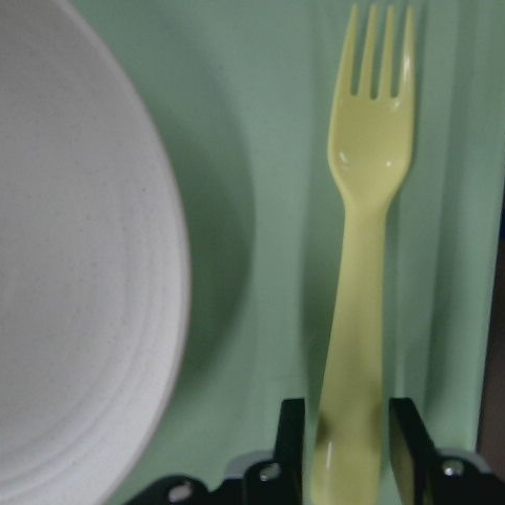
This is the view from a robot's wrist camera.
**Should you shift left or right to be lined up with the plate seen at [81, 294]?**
Left.

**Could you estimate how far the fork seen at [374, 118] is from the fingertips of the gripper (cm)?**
10.1 centimeters.

